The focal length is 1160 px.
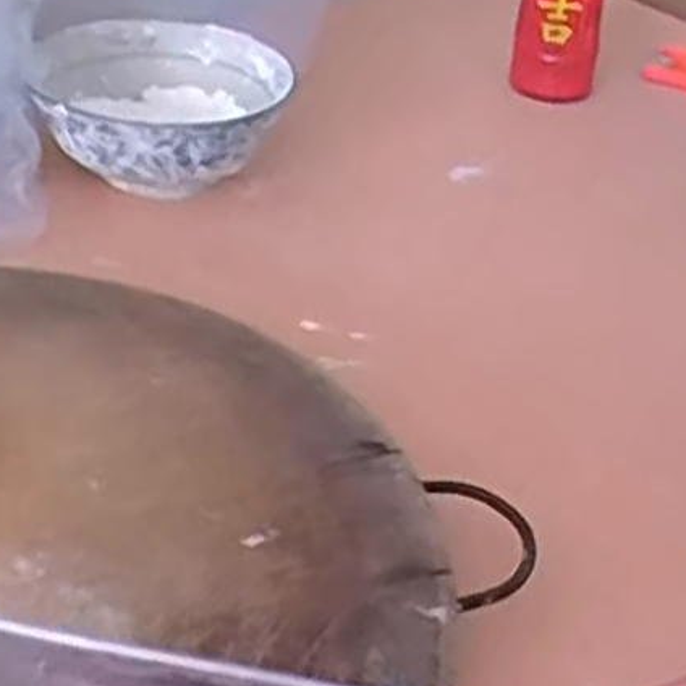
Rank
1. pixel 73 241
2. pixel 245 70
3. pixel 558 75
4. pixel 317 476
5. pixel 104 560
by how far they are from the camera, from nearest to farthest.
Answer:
pixel 104 560, pixel 317 476, pixel 73 241, pixel 245 70, pixel 558 75

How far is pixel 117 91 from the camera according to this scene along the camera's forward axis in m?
0.70

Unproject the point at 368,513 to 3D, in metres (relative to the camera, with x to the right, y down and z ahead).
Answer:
(0.009, 0.058, 0.396)

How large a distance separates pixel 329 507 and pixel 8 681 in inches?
7.24

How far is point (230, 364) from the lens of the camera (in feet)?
1.51

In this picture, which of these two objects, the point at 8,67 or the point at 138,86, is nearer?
the point at 8,67

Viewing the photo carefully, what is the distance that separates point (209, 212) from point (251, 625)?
0.33 m

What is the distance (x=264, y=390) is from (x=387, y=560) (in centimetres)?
9.9

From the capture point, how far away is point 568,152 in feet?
2.68

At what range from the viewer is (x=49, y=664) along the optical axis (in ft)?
0.72

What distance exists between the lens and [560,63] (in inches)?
32.09

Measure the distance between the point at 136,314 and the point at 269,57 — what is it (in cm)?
26.9

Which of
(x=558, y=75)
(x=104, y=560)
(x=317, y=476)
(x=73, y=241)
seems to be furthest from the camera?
(x=558, y=75)

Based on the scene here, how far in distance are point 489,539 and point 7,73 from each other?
358 millimetres

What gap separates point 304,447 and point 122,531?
7.3 cm

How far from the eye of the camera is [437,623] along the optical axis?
1.169 feet

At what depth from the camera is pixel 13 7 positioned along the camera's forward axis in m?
0.61

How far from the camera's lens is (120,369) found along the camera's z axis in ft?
1.49

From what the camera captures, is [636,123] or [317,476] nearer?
[317,476]

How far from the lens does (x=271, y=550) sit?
37.9 cm

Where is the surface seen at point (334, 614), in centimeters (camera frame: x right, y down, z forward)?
(-0.2, 8.3, 36.1)

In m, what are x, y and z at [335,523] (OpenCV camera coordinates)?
(-0.002, 0.060, 0.390)

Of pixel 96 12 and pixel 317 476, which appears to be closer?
pixel 317 476
